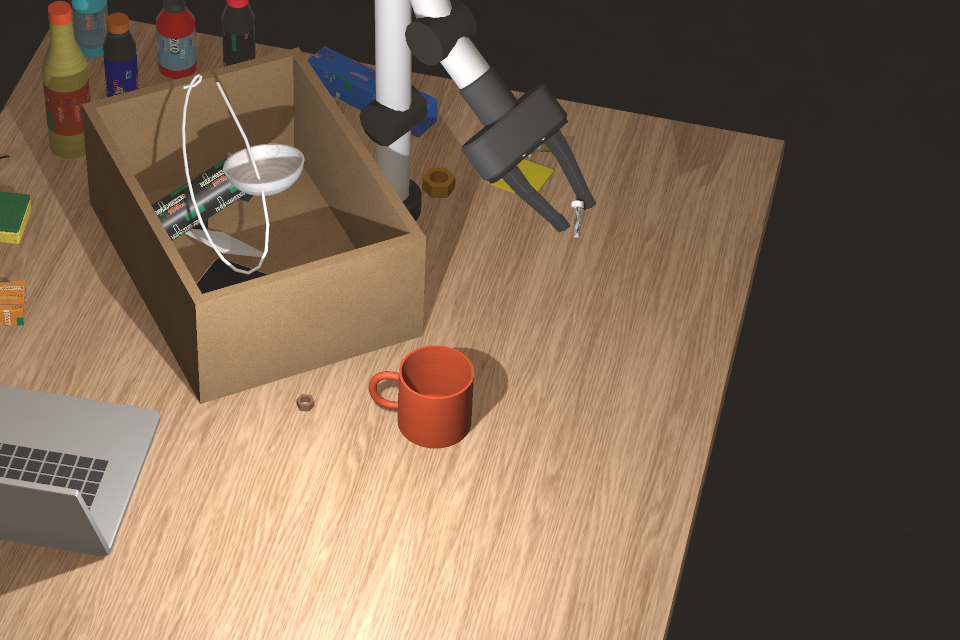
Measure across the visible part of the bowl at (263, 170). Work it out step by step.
Actual size ≈ 9.8 cm
Edge pixels: (223, 170), (301, 170)
Size in pixels = 301 − 223 = 78 px
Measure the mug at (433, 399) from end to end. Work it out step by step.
Actual size ≈ 12.1 cm
Edge pixels: (406, 356), (459, 440)
Size in pixels = √((459 − 406)² + (440 − 356)²) = 99 px
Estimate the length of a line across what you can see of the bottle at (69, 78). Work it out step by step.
Actual size ≈ 6.0 cm
Edge pixels: (43, 81), (88, 77)
Size in pixels = √((88 − 43)² + (81 − 77)²) = 45 px
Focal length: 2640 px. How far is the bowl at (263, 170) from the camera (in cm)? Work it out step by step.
Distance from the camera = focal length × actual size / size in pixels = 2640 × 9.8 / 78 = 331.7 cm
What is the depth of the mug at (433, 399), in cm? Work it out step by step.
Distance from the camera = focal length × actual size / size in pixels = 2640 × 12.1 / 99 = 322.7 cm
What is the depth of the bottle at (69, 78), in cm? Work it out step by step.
Distance from the camera = focal length × actual size / size in pixels = 2640 × 6.0 / 45 = 352.0 cm
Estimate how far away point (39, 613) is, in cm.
299.6
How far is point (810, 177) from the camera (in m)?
4.617
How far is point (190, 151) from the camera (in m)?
3.492
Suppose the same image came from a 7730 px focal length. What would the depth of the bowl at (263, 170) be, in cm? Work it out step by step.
Distance from the camera = focal length × actual size / size in pixels = 7730 × 9.8 / 78 = 971.2 cm
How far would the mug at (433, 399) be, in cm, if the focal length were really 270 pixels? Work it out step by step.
Distance from the camera = focal length × actual size / size in pixels = 270 × 12.1 / 99 = 33.0 cm
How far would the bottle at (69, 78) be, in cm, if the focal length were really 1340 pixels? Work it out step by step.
Distance from the camera = focal length × actual size / size in pixels = 1340 × 6.0 / 45 = 178.7 cm
